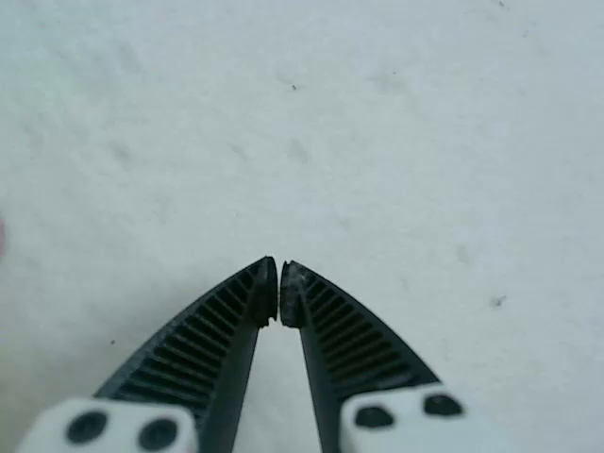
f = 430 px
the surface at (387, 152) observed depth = 0.18 meters.
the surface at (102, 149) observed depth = 0.16 meters.
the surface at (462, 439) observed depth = 0.07 meters.
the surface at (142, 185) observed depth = 0.16 meters.
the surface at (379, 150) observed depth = 0.18 meters.
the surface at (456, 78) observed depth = 0.19 meters.
